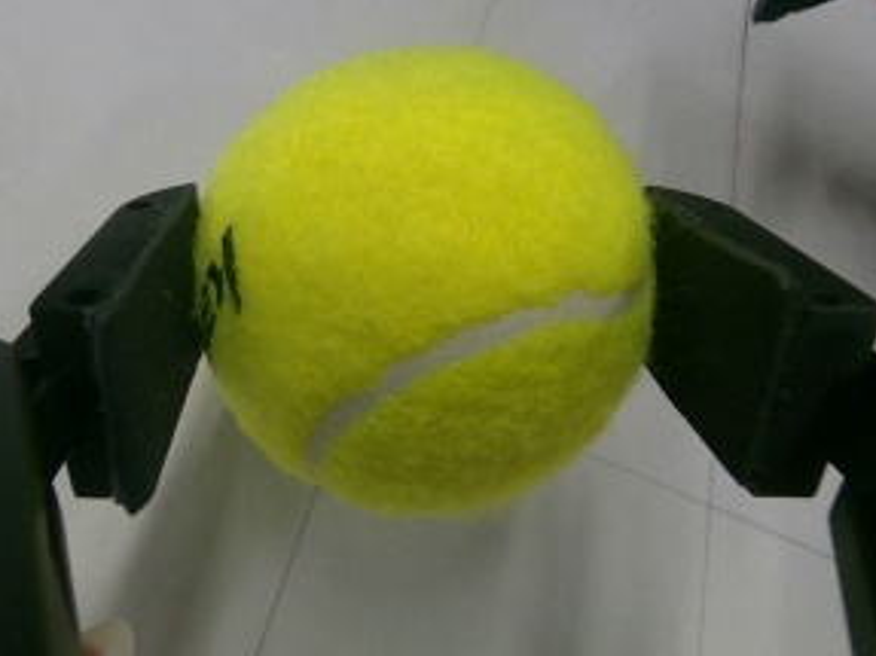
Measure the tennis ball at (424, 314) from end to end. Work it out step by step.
True size ≈ 6.1 cm
Endpoints: (424, 50), (424, 514)
Size in the image = 514 - 50 = 464 px
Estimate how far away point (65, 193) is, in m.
0.149
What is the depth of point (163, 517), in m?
0.127
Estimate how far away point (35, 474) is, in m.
0.059
